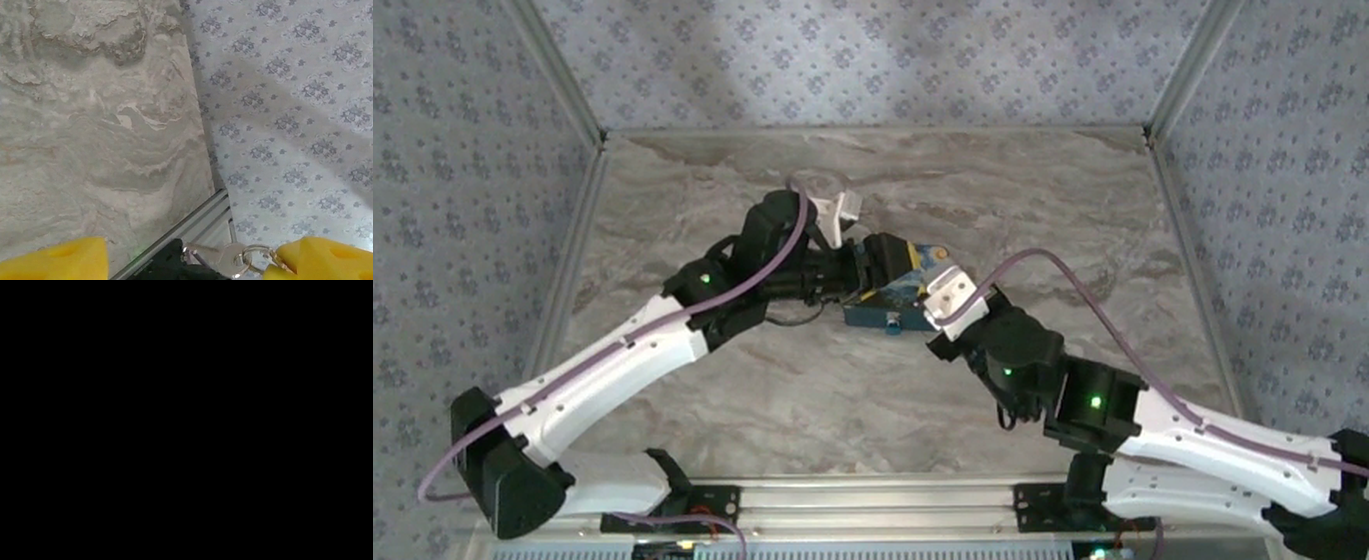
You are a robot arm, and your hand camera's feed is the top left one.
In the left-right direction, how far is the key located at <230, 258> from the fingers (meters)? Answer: Right: 0.043 m.
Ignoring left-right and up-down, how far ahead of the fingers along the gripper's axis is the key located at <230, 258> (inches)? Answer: 10.6 in.
